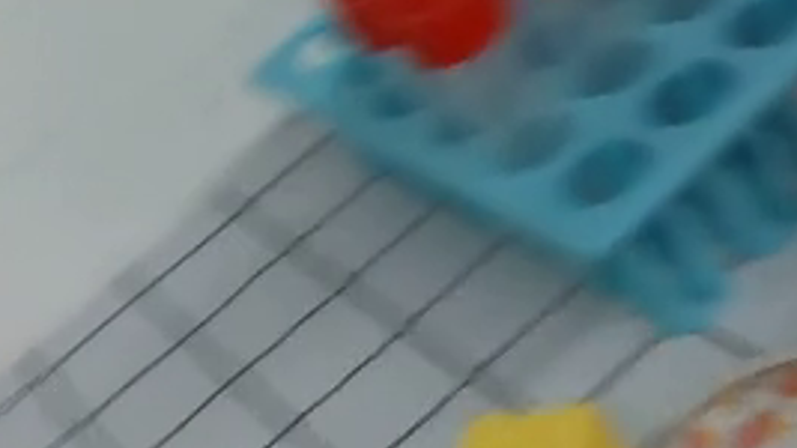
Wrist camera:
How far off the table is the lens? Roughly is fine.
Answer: 316 mm
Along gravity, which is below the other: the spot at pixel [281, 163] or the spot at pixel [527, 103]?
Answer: the spot at pixel [281, 163]
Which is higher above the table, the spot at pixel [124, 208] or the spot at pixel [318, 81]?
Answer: the spot at pixel [318, 81]
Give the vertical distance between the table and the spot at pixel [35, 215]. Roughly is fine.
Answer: 39 mm
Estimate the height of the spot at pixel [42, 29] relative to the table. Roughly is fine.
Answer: 92 mm
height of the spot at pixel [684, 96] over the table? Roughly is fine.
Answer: 44 mm
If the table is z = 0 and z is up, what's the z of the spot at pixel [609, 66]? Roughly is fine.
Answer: 52 mm
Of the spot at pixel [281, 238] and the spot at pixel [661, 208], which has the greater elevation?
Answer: the spot at pixel [661, 208]
